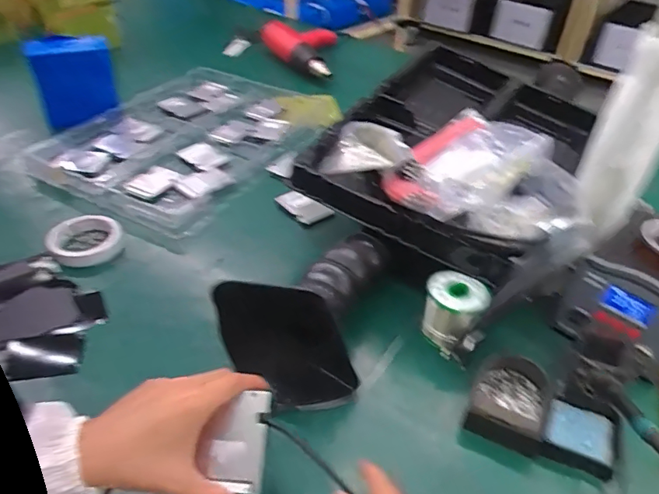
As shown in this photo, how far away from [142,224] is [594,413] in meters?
0.65

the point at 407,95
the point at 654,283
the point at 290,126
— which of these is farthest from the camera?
the point at 290,126

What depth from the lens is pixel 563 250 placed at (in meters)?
0.58

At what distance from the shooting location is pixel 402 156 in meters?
0.66

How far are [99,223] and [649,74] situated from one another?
2.358 feet

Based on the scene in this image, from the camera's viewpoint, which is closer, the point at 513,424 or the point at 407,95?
the point at 513,424

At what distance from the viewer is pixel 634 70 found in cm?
53.9

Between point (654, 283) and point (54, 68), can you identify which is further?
point (54, 68)

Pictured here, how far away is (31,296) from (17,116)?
48.8cm

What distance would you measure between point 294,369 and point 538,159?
0.37 metres

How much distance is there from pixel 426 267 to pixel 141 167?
1.770 feet

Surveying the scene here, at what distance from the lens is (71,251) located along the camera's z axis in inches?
28.04

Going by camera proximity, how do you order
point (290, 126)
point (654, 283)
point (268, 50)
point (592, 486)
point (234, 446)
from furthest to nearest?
point (268, 50) > point (290, 126) > point (654, 283) > point (592, 486) > point (234, 446)

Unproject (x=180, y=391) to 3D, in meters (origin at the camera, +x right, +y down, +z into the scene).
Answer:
(-0.118, 0.115, 0.410)

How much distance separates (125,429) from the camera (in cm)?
38.8

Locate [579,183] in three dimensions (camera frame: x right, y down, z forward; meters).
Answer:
(0.302, -0.077, 0.626)

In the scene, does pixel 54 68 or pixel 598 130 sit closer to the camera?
pixel 598 130

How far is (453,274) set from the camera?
24.15 inches

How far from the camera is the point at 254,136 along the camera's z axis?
37.97 inches

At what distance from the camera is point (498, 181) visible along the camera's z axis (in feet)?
1.95

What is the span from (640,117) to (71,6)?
1.21 metres

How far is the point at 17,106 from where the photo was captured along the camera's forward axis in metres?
0.97

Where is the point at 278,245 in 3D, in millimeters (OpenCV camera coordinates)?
(-75, -3, 764)
